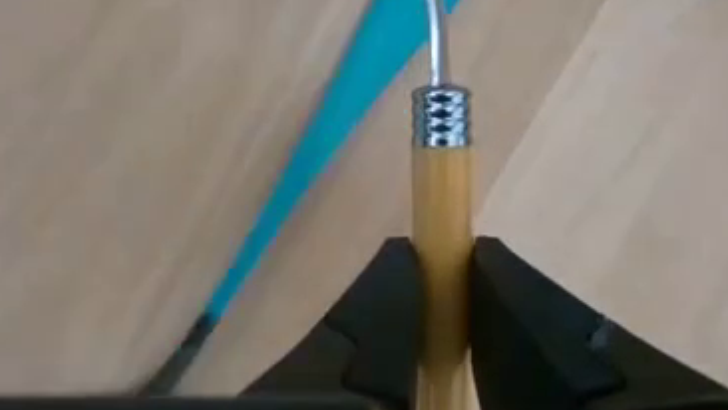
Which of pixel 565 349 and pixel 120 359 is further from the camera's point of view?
pixel 120 359

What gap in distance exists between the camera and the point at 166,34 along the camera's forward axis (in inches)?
6.01

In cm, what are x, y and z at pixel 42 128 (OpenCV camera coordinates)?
(-7.5, -1.8, 14.9)

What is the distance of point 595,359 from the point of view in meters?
0.065

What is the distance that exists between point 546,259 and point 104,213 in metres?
0.121

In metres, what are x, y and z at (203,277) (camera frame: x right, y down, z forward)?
(-0.040, 0.018, 0.164)

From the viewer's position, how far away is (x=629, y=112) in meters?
0.189

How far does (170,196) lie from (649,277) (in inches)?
5.69

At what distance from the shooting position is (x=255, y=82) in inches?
6.30

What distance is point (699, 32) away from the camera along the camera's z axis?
191mm

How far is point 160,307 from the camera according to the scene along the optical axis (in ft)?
0.533

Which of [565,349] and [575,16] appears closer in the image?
[565,349]

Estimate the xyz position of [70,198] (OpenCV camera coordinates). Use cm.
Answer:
(-6.9, -0.2, 15.3)

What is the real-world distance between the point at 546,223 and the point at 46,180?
133 mm

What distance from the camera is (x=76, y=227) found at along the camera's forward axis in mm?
154

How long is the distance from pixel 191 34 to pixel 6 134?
4.8 cm

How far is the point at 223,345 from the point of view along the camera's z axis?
0.168 meters

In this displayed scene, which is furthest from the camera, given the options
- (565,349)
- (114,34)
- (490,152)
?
(490,152)

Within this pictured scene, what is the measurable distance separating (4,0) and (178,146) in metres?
0.050

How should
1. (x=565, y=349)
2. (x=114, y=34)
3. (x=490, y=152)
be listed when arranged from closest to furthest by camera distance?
(x=565, y=349) → (x=114, y=34) → (x=490, y=152)

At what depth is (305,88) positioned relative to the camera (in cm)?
16.3

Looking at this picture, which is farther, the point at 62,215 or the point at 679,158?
the point at 679,158

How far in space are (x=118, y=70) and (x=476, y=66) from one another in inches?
3.64
